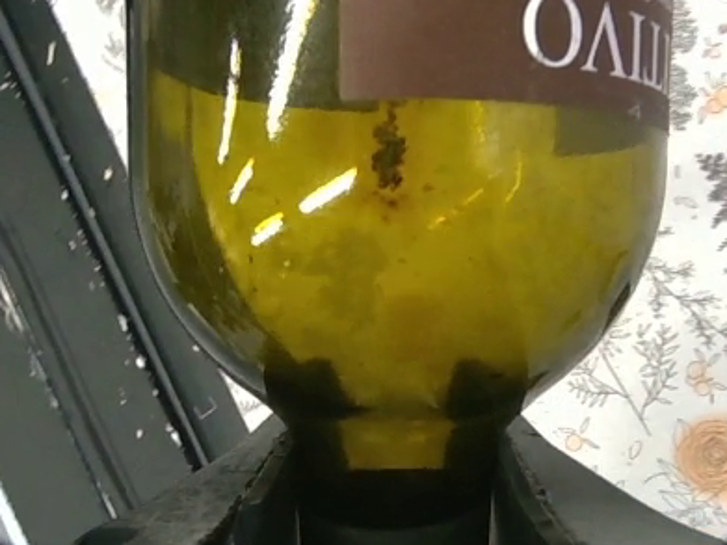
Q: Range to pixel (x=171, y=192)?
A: About 0.088 m.
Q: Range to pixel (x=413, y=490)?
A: About 0.098 m.
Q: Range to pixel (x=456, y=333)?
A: About 0.083 m.
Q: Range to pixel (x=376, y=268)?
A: About 0.080 m.
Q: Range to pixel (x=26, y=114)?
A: About 0.468 m.
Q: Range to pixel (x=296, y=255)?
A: About 0.081 m.
